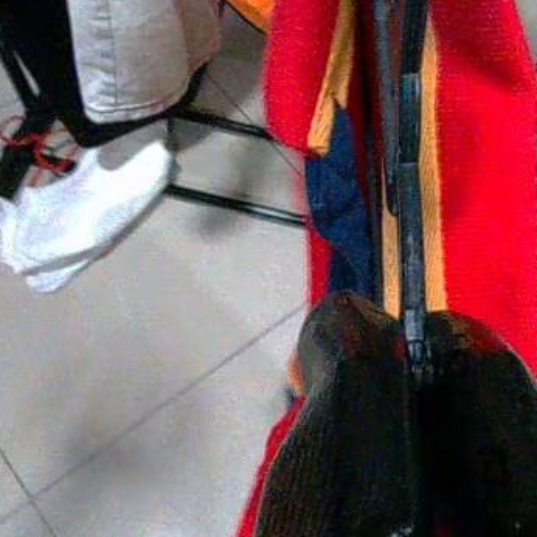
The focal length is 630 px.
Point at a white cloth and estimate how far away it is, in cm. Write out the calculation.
Position in the image: (67, 214)
Edges: (0, 255), (173, 169)
Apparent size = √((173 - 0)² + (255 - 169)²) = 193 px
Actual size ≈ 24.5 cm
Distance from the camera = focal length · actual size / apparent size = 630 · 24.5 / 193 = 80.0 cm
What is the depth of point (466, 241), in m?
0.14
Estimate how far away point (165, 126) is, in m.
0.90
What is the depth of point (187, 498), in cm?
71.7
